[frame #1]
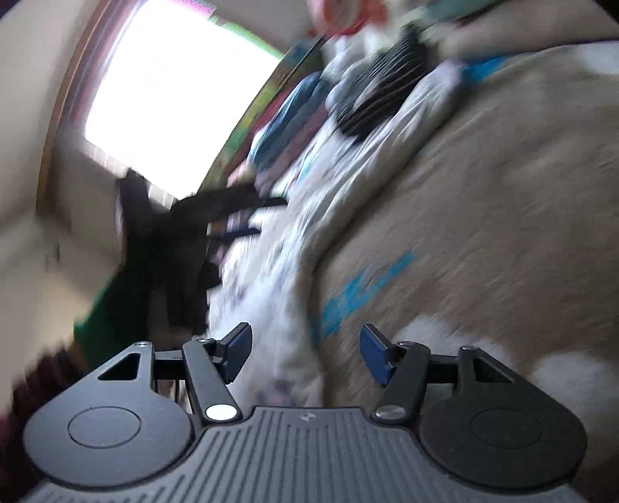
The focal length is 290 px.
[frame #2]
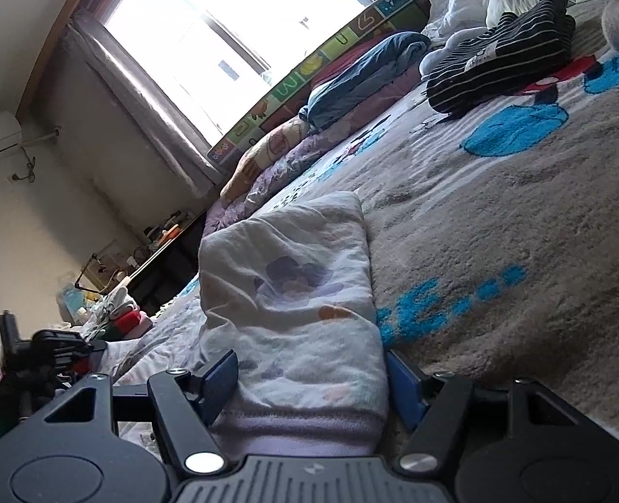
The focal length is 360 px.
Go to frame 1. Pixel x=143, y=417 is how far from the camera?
About 4.8 centimetres.
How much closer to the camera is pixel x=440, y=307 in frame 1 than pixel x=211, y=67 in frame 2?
170.1 centimetres.
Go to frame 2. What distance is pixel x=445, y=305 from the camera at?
About 13.5 centimetres.
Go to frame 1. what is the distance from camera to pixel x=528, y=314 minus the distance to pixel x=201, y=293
About -14.7 centimetres.
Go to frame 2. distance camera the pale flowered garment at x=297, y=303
About 17.1 centimetres.
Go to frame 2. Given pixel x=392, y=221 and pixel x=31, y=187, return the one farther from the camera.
Pixel x=31, y=187.
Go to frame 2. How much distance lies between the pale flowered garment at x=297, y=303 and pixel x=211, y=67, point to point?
About 204.0 centimetres.
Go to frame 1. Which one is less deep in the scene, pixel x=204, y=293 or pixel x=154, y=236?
Pixel x=154, y=236.
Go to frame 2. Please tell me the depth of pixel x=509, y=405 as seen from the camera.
About 6.7 centimetres.
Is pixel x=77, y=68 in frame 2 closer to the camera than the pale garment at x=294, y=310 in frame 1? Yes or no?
No.
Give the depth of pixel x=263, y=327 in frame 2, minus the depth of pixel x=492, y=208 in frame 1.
4.2 centimetres.
